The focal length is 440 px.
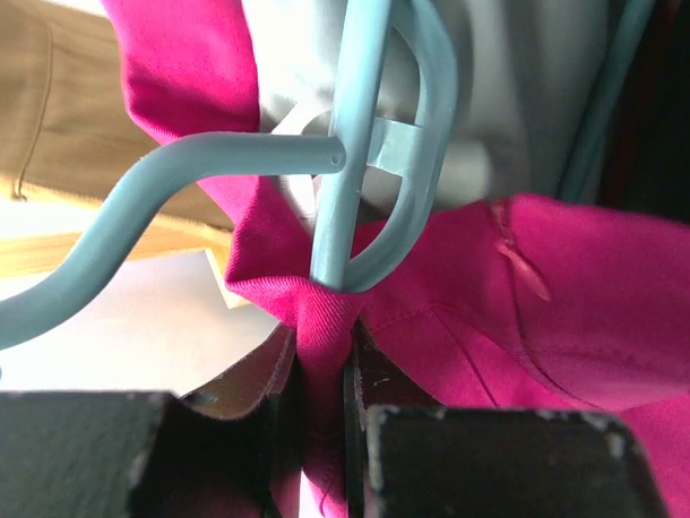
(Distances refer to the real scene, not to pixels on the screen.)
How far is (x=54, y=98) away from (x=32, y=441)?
0.316m

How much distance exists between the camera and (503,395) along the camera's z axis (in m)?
0.172

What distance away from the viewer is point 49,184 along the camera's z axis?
0.256 m

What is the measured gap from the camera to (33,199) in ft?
0.847

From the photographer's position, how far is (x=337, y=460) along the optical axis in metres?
0.107

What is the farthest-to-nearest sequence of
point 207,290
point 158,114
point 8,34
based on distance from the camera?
point 207,290 > point 8,34 > point 158,114

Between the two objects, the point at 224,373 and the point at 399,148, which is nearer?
the point at 224,373

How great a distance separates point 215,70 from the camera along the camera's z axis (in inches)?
4.69

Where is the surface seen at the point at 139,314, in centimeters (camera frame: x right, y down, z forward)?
(-29.6, 8.1, 63.5)

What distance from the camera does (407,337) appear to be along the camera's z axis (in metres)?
0.164

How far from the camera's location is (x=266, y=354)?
0.329 feet

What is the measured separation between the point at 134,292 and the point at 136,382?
0.163 m

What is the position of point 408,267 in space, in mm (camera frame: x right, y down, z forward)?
(23, 3, 161)

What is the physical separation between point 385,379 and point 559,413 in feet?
0.182

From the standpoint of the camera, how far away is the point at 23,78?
27.2cm

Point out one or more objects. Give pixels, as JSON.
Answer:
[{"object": "skirt", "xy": [575, 286]}]

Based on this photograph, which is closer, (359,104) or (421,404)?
(421,404)

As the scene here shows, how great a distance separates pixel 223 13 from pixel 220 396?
0.093 metres
